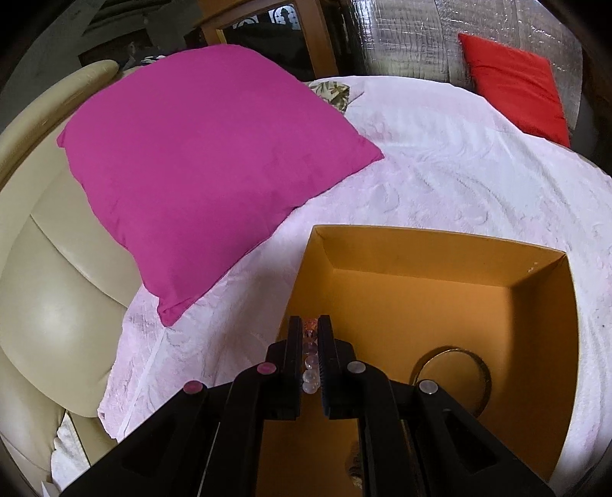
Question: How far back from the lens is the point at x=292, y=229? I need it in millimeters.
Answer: Somewhere near 265 mm.

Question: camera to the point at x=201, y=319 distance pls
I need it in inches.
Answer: Around 9.1 in.

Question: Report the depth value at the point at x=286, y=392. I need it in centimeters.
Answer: Depth: 7.2 cm.

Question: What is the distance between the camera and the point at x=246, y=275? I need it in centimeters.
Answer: I'd say 24.7 cm.

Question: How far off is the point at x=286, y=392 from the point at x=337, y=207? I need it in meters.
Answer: That's roughly 0.232 m.

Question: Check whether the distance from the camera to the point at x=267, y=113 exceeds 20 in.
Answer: No

